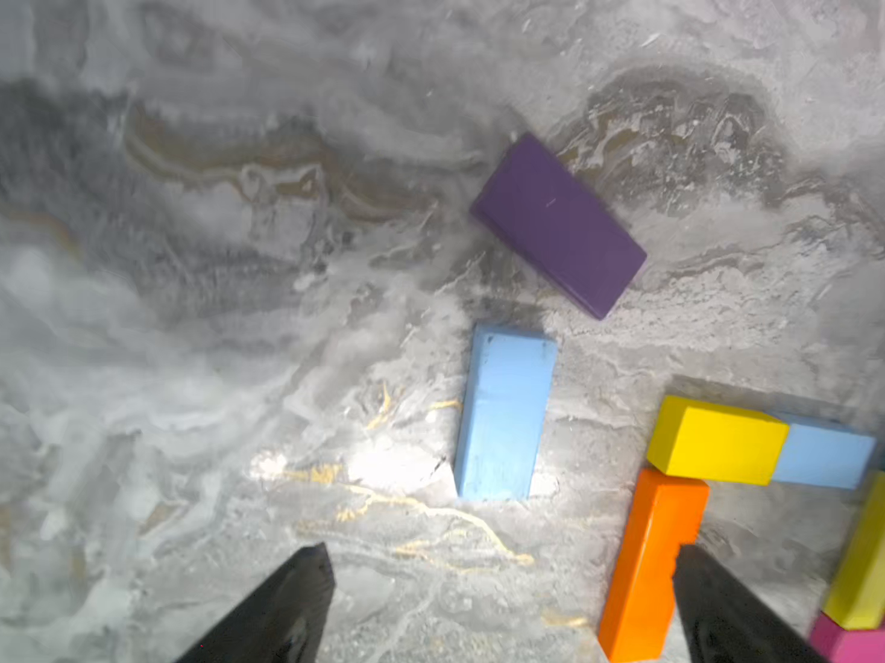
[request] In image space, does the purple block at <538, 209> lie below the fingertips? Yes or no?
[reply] no
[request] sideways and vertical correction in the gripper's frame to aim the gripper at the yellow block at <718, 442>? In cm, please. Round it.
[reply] right: 10 centimeters, down: 3 centimeters
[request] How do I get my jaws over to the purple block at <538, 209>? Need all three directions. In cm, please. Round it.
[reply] right: 1 centimeter, up: 6 centimeters, forward: 8 centimeters
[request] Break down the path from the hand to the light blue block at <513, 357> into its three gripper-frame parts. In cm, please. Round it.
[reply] right: 0 centimeters, up: 2 centimeters, forward: 6 centimeters
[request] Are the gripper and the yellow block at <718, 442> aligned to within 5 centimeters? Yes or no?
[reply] no
